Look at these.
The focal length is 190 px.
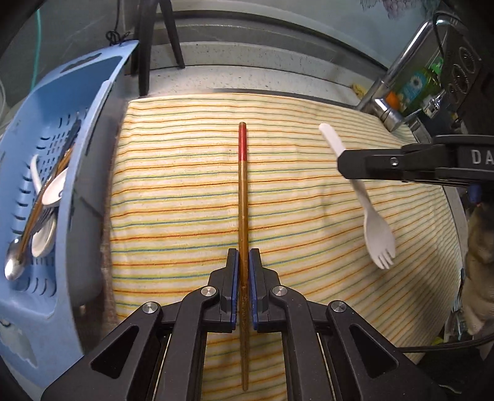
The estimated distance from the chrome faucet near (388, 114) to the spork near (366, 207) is 27.5 cm.
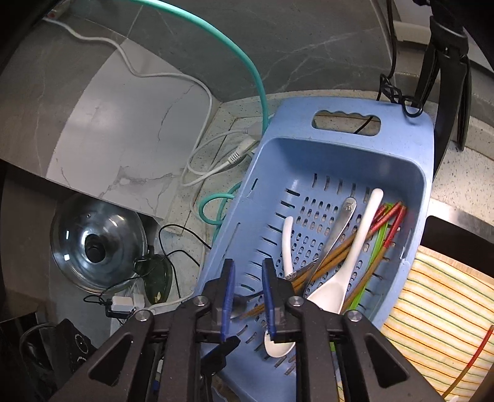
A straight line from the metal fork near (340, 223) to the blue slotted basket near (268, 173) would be 10.3 cm long.
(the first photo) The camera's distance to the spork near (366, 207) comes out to 10.6 cm.
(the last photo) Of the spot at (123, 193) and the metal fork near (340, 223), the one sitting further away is the spot at (123, 193).
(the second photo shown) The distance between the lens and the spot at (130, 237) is 45.0 cm.
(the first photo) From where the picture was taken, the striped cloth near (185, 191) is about 13.5 cm away.
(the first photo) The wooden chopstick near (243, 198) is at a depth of 13.8 cm.
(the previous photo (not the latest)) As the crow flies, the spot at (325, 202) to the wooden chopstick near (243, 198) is 7.5 cm.
